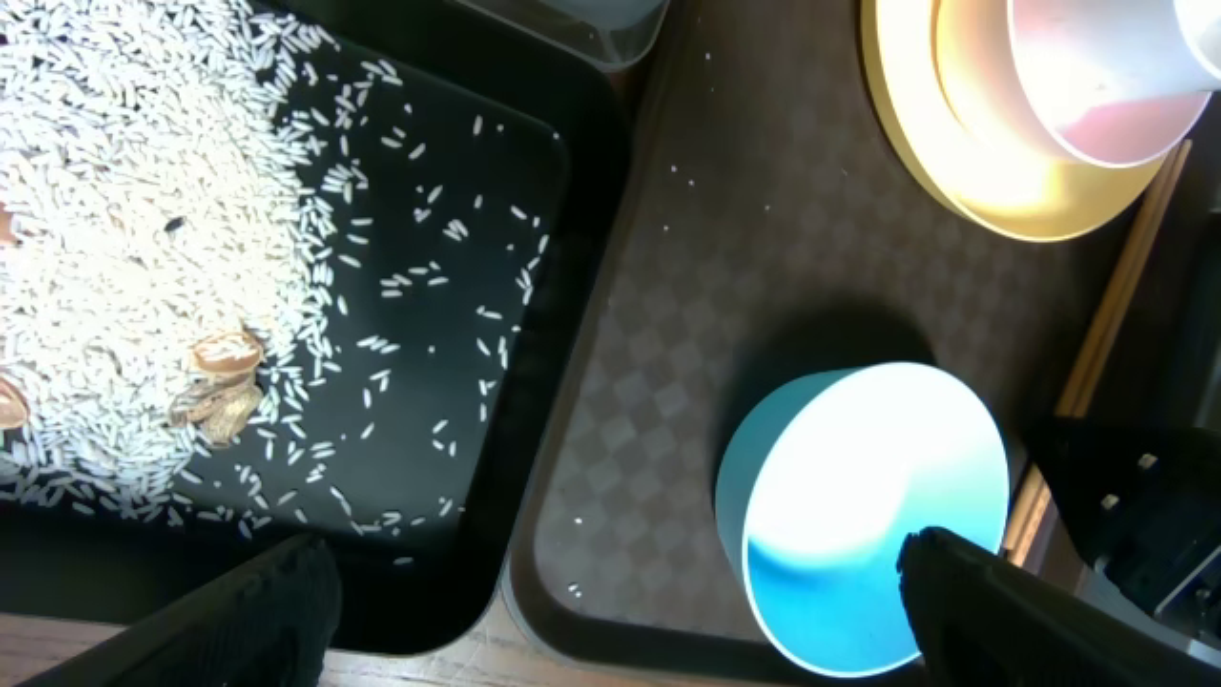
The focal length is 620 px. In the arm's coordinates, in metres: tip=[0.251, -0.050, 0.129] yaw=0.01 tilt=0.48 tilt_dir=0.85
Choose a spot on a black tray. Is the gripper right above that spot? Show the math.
Black tray: pixel (100, 569)
Going straight down, the gripper lands at: (487, 400)
Offset right in the image: about -0.117 m
Offset up in the image: about -0.045 m
Image right, in the arm's axes = (cos(yaw), sin(yaw)) = (cos(0.01), sin(0.01)) = (1.000, 0.010)
Image up, in the arm's axes = (-sin(yaw), cos(yaw)) = (-0.010, 1.000)
Move = offset right * image right + offset up * image up = -0.117 * (1.000, 0.010) + (-0.045) * (-0.010, 1.000) = (-0.117, -0.046) m
Target = tip + move = (0.251, -0.050) + (-0.117, -0.046) = (0.134, -0.096) m
Length of the move = sqrt((-0.117)^2 + (-0.046)^2) = 0.126 m
Lined up (within 0.02 m)? 0.126 >= 0.02, so no
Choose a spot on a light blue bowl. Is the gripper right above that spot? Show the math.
Light blue bowl: pixel (863, 464)
Going straight down, the gripper lands at: (487, 400)
Offset right in the image: about 0.162 m
Offset up in the image: about -0.036 m
Image right, in the arm's axes = (cos(yaw), sin(yaw)) = (cos(0.01), sin(0.01)) = (1.000, 0.010)
Image up, in the arm's axes = (-sin(yaw), cos(yaw)) = (-0.010, 1.000)
Move = offset right * image right + offset up * image up = 0.162 * (1.000, 0.010) + (-0.036) * (-0.010, 1.000) = (0.162, -0.034) m
Target = tip + move = (0.251, -0.050) + (0.162, -0.034) = (0.413, -0.084) m
Length of the move = sqrt(0.162^2 + (-0.034)^2) = 0.166 m
Lined up (within 0.02 m)? 0.166 >= 0.02, so no
